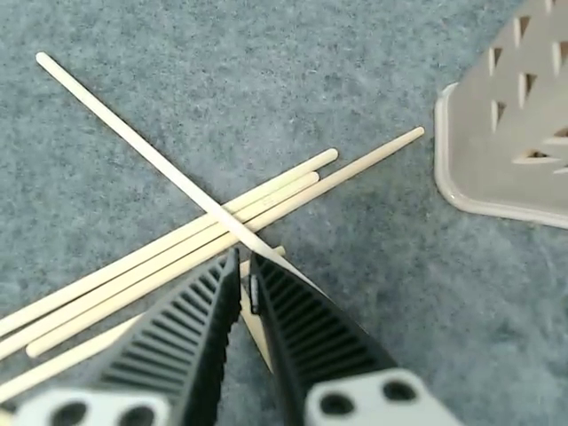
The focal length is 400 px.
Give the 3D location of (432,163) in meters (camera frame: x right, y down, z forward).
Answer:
(0.074, -0.025, 0.197)

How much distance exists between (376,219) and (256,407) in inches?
3.69

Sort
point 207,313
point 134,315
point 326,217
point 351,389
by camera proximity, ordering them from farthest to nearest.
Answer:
point 326,217, point 134,315, point 207,313, point 351,389

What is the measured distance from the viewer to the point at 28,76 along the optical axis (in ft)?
0.618

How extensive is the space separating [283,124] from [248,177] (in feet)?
0.109

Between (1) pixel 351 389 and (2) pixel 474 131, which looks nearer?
(1) pixel 351 389

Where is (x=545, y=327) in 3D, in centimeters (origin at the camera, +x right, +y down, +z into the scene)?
(11.4, 5.0, 17.5)

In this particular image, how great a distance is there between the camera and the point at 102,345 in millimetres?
153

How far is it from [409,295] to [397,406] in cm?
10.7

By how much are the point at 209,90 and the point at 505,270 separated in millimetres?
162

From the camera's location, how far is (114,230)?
16.9 centimetres

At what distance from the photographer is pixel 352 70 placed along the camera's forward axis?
0.693 feet

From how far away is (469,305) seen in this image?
0.573 feet

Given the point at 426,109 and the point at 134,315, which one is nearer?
the point at 134,315

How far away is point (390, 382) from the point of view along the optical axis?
0.255 feet

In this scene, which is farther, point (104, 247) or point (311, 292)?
point (104, 247)

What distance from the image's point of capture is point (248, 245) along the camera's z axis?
0.542ft

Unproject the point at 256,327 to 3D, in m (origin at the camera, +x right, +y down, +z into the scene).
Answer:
(-0.011, 0.046, 0.161)

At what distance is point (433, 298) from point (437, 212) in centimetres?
4.1

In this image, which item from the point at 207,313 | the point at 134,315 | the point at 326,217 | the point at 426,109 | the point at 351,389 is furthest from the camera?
the point at 426,109

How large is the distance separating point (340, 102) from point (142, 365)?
0.160 metres

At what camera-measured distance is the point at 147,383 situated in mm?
79

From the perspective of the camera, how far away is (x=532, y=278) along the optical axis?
0.597ft
